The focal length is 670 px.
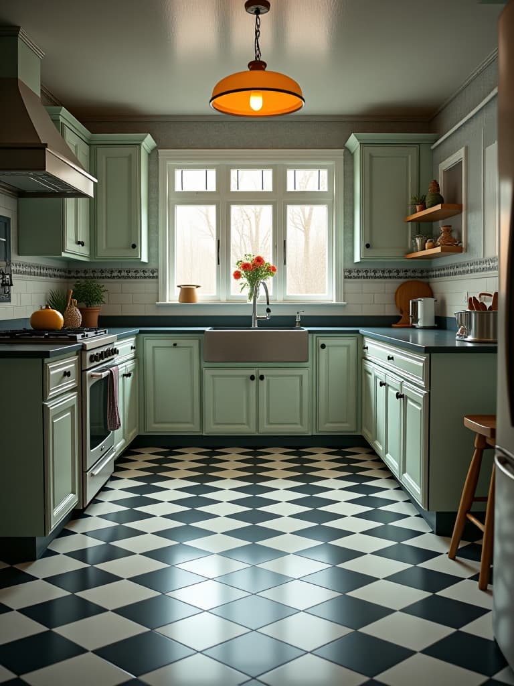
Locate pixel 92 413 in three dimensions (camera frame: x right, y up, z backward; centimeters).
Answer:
(-88, -37, -357)

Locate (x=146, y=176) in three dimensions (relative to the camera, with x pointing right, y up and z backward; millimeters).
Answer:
(-922, 1392, -5629)

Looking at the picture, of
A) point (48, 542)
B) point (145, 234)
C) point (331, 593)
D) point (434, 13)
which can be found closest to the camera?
point (331, 593)

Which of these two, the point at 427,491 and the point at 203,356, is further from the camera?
the point at 203,356

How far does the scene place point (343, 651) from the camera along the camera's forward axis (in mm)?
2113

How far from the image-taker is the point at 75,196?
4398 millimetres

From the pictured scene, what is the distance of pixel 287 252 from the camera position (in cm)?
581

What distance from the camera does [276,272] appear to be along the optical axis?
5.80 metres

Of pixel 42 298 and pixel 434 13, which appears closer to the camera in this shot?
pixel 434 13

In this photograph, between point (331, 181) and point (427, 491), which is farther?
point (331, 181)

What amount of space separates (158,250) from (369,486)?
2806 mm

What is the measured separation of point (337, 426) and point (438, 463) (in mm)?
1983

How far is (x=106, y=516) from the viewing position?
3494 mm

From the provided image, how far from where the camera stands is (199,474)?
4.38 m

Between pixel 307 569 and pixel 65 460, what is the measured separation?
1.24 m

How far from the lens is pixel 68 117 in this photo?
4.71 meters

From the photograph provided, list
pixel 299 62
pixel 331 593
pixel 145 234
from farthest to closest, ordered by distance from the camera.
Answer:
pixel 145 234 > pixel 299 62 > pixel 331 593

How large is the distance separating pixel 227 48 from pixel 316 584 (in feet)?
10.6

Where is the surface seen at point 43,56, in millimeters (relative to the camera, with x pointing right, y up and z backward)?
(-1364, 1830, -4301)

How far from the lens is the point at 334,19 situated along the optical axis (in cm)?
376

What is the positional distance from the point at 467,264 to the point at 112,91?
114 inches

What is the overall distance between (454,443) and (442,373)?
34cm

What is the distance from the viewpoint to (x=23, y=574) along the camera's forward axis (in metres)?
2.74
